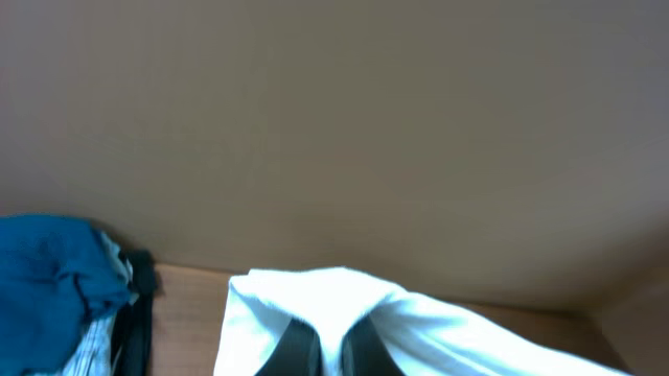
* **camera depth of the spot at <60, 68> (mm):** 363
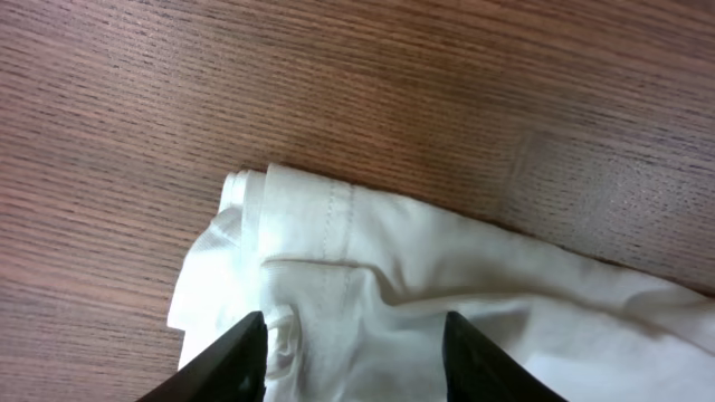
* **camera depth of the spot at <446, 114> (mm):** 118
